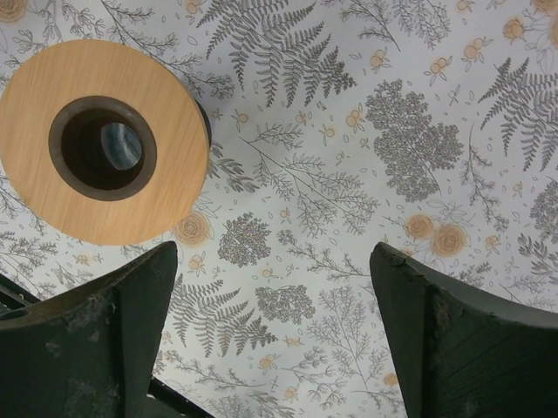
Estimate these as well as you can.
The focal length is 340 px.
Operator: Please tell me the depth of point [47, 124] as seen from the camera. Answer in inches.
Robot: 7.6 inches.
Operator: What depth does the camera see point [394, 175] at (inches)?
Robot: 14.3 inches.
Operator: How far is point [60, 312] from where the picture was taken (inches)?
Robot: 3.0 inches.
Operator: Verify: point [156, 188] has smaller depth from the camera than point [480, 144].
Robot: Yes.
